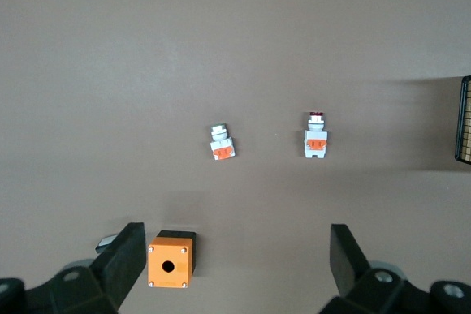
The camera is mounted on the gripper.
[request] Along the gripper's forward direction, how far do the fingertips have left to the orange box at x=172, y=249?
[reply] Close to 14.6 in.
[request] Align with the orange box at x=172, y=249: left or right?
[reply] Left for the orange box at x=172, y=249.
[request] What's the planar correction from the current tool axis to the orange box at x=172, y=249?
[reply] Go 5.5 in left and 7.7 in down.
